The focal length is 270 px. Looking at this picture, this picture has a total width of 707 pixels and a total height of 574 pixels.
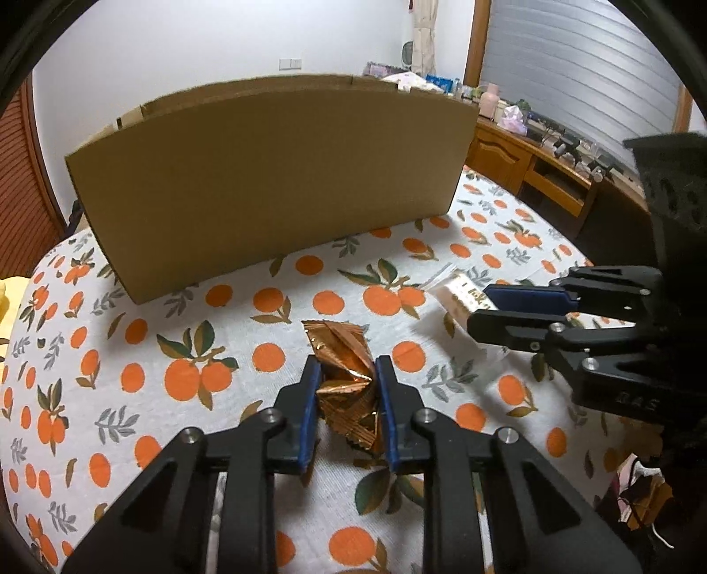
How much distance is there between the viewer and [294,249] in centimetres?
20.5

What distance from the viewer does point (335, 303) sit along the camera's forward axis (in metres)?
0.176

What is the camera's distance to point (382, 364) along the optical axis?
0.366ft

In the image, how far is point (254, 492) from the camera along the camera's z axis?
4.9 centimetres

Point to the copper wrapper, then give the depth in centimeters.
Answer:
(349,384), 10.4 centimeters

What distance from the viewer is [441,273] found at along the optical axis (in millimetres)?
159

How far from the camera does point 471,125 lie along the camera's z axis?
0.191 metres

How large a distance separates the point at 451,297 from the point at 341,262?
9.0 cm

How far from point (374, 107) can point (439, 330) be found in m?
0.151

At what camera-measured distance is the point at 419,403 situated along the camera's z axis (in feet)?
0.287

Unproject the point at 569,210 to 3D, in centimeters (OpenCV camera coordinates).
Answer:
(97.6, -37.1, 88.5)

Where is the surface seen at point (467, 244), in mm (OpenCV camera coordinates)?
(110, -47, 239)

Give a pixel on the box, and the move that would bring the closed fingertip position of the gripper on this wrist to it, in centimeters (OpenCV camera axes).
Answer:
[265, 194], offset (-5.4, -9.7, 2.6)

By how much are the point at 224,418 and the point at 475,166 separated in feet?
5.128

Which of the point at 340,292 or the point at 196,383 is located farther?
the point at 340,292

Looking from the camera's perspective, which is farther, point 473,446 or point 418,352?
point 418,352

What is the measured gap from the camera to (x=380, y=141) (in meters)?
0.167

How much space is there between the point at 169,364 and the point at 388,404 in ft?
0.426

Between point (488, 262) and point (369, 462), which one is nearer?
point (369, 462)
